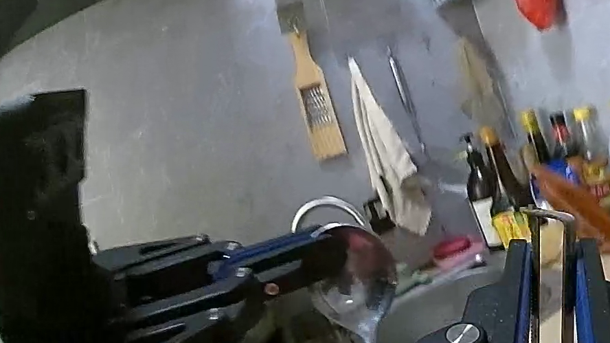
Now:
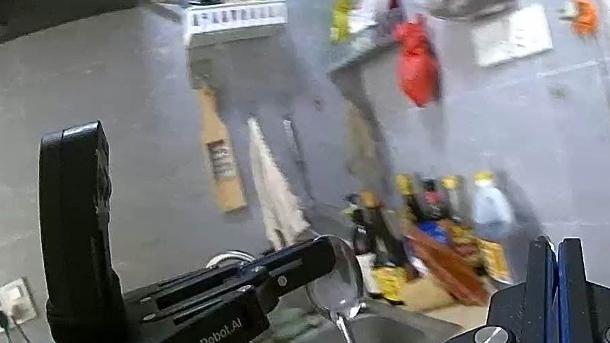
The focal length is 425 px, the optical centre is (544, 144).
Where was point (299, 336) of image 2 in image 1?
[406, 292]
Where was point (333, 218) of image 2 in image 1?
[446, 162]
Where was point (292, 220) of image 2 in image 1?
[398, 165]
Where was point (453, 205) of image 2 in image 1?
[585, 139]
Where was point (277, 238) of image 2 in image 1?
[381, 185]
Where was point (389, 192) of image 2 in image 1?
[511, 132]
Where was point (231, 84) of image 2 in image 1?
[326, 26]
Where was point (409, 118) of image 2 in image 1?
[530, 47]
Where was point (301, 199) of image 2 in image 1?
[409, 143]
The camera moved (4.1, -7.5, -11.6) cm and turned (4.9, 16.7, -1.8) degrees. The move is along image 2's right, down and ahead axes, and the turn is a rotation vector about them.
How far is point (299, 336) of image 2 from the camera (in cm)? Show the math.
Same point in image 1: (406, 292)
Lens distortion: too large to triangulate
Estimated depth ~ 76.9 cm
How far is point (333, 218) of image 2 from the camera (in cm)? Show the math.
Same point in image 1: (446, 162)
Lens distortion: too large to triangulate
Estimated depth ~ 98.7 cm
